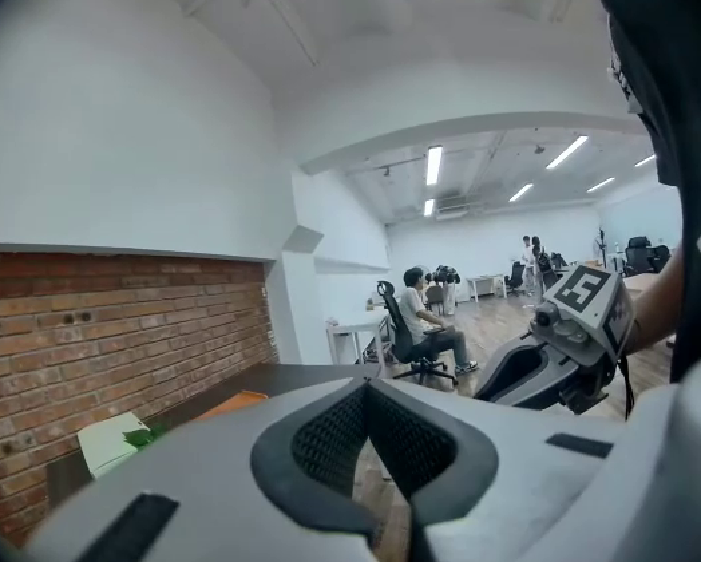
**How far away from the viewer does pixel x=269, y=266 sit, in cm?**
146.5

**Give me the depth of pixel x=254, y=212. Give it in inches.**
49.9

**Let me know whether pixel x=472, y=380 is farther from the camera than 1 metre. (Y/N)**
Y

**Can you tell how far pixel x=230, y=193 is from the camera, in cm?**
108.6

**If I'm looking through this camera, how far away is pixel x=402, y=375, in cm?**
210.4

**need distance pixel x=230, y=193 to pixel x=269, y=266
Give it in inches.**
22.8

